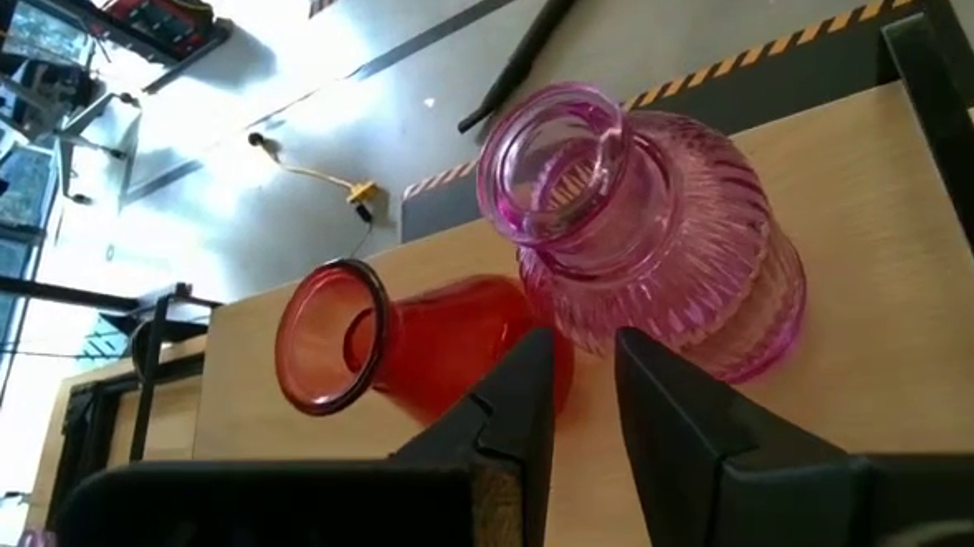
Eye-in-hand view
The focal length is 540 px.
For the red vase at column 417, row 346 to get to the ribbed pink vase at column 622, row 195, it must be dragged across the image to the right.
Pushing the red vase at column 417, row 346 to the ribbed pink vase at column 622, row 195 moves it, in depth from the camera, closer
The ribbed pink vase at column 622, row 195 is the target; the vertical direction the red vase at column 417, row 346 needs to travel in the image is up.
